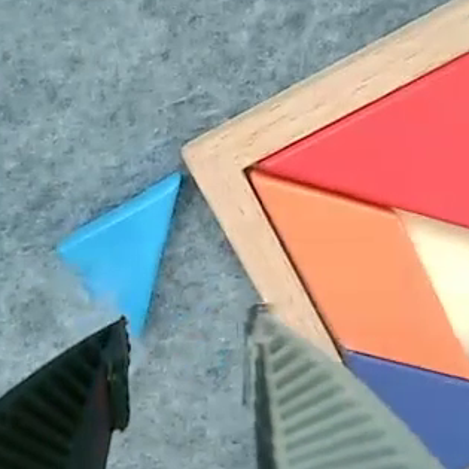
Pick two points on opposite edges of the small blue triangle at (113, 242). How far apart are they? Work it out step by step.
Actual span ≈ 2.2 cm
Edge pixels: (74, 232), (161, 255)
Span in pixels = √((161 − 74)² + (255 − 232)²) = 90 px
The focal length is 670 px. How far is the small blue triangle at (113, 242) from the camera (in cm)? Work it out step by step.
Distance = focal length × actual span / span in pixels = 670 × 2.2 / 90 = 16.4 cm
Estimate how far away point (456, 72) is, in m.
0.14
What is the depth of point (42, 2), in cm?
14.7
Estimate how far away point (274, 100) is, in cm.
14.8
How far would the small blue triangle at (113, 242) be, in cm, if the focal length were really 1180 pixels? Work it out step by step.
Distance = focal length × actual span / span in pixels = 1180 × 2.2 / 90 = 28.8 cm
